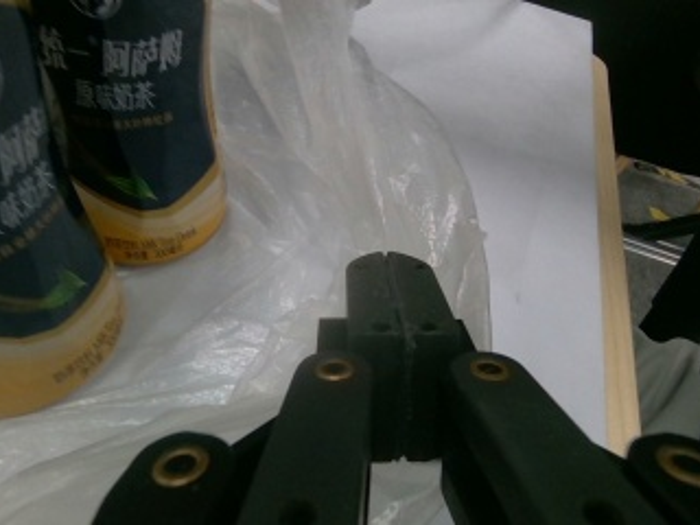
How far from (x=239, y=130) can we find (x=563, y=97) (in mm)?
219

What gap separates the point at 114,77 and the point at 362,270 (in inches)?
3.17

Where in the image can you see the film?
(313, 197)

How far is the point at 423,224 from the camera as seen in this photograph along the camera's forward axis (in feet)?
0.673

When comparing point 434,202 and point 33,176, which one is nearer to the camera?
point 33,176

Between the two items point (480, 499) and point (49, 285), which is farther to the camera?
point (49, 285)

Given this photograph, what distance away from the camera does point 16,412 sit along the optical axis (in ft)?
0.420

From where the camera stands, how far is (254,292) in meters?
0.175

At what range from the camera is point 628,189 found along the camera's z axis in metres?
1.293

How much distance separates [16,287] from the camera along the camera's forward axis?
103 millimetres

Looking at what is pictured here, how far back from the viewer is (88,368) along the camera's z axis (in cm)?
13.6

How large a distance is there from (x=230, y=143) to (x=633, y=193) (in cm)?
135.5

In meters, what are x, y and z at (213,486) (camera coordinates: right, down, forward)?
(-0.015, 0.025, 0.053)

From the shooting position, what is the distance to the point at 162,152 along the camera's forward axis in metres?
0.142

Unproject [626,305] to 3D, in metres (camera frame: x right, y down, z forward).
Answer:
(0.120, 0.019, 0.209)

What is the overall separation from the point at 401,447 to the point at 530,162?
21.7cm

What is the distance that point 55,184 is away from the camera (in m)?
0.104

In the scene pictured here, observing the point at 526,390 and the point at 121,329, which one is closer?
the point at 526,390
